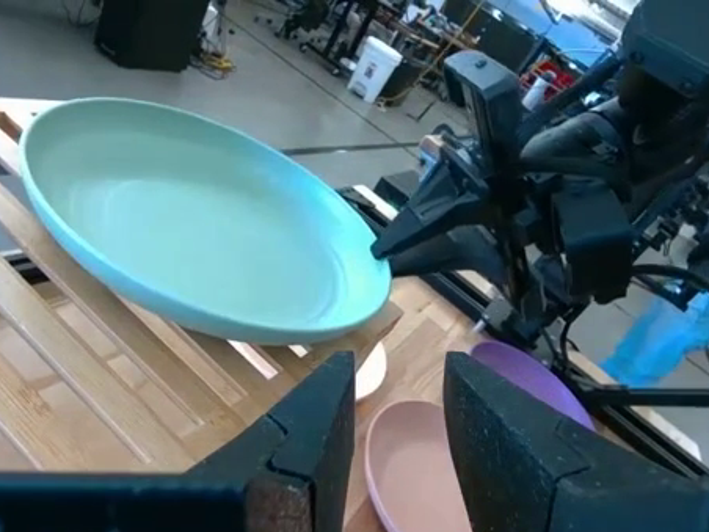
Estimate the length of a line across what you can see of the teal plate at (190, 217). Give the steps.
Actual size ~ 18.1 cm
Edges: (22, 135), (376, 312)
Apparent size = sqrt((376 - 22)**2 + (312 - 135)**2) = 396 px
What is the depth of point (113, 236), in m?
0.24
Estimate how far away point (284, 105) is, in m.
4.18
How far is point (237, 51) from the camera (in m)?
4.74
